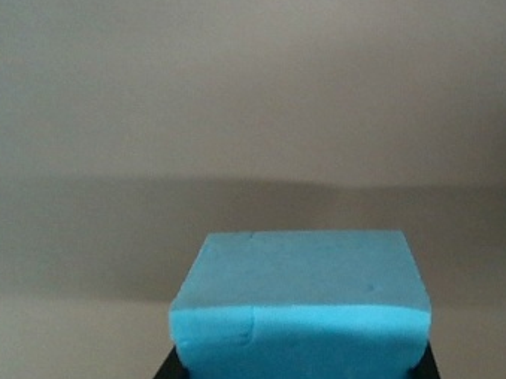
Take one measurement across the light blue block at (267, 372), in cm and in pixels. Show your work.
Real span ≈ 5.0 cm
Edge pixels: (192, 373), (407, 371)
Span in the image = √((407 − 192)² + (373 − 371)²) = 215 px
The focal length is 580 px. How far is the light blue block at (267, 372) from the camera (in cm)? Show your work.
Depth = focal length × real span ÷ span in the image = 580 × 5.0 ÷ 215 = 13.5 cm
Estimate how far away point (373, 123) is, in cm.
23.0
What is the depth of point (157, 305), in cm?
26.2
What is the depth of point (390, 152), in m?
0.235
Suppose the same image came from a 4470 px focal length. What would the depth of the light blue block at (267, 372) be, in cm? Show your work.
Depth = focal length × real span ÷ span in the image = 4470 × 5.0 ÷ 215 = 104.0 cm
